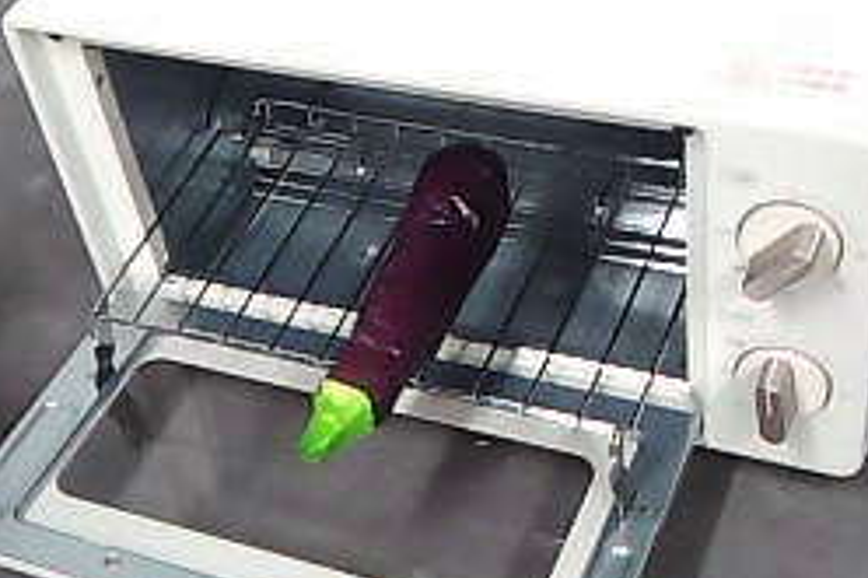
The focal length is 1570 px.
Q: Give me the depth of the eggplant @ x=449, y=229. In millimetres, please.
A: 652
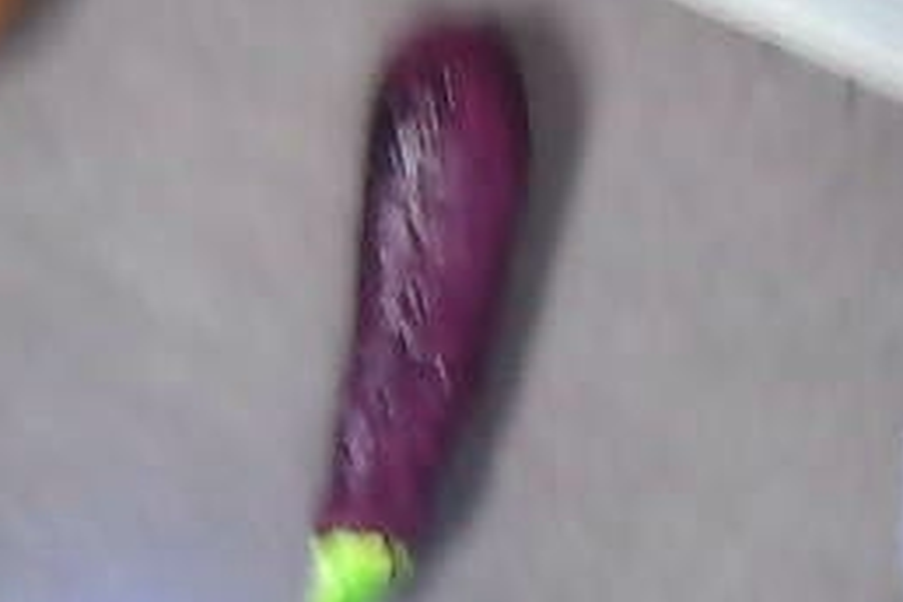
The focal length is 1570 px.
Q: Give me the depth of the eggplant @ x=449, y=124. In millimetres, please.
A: 416
